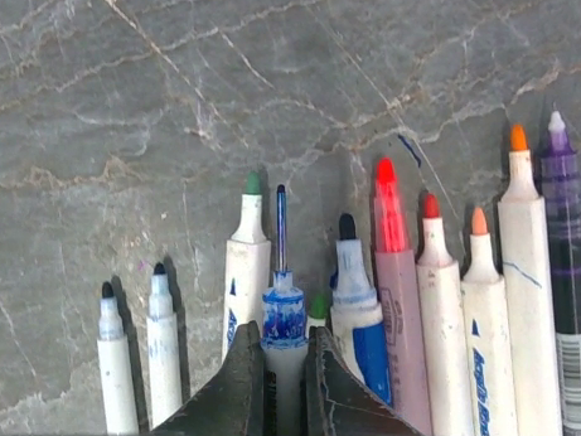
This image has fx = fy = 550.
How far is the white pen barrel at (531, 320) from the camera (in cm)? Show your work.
Actual span: about 1.1 cm
Endpoints: (509, 322), (552, 319)
Span in pixels = sqrt((552 - 509)^2 + (322 - 319)^2) = 43 px
Depth = focal length * actual span / span in pixels = 550 * 1.1 / 43 = 14.1 cm
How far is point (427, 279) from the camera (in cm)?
15.3
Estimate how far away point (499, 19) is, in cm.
14.8
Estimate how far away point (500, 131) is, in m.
0.154
